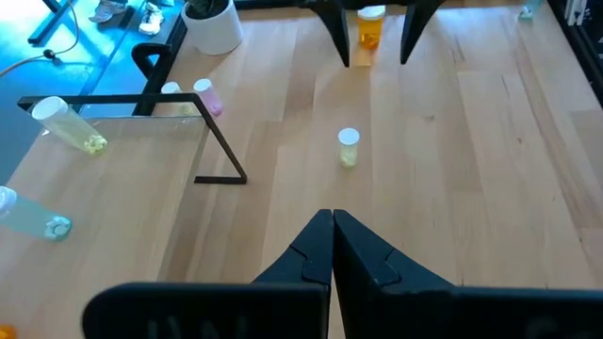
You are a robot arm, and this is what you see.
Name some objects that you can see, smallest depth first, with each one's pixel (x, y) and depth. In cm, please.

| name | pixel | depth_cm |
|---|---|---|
| blue translucent bottle | [18, 213] | 23.1 |
| clear vial with white cap | [53, 112] | 26.6 |
| clear vial with white cap | [349, 138] | 38.6 |
| pink vial | [203, 88] | 47.1 |
| orange pill bottle | [370, 19] | 51.1 |
| white plant pot | [220, 34] | 57.3 |

